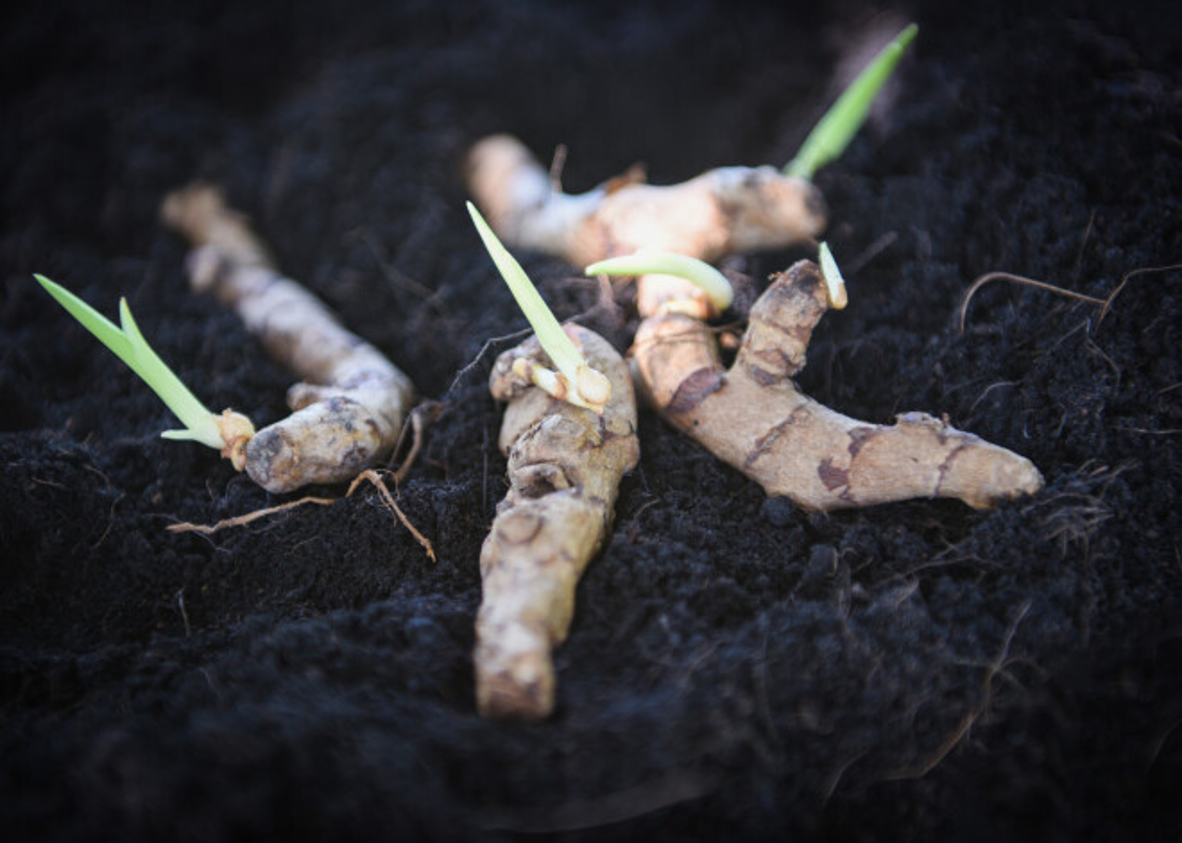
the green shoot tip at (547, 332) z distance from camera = 13.8 centimetres
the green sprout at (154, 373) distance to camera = 14.3 centimetres
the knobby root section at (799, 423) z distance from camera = 14.8 centimetres
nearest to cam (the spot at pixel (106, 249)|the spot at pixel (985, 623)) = the spot at pixel (985, 623)
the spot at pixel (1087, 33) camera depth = 18.1 centimetres
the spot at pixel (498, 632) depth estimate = 12.1 centimetres
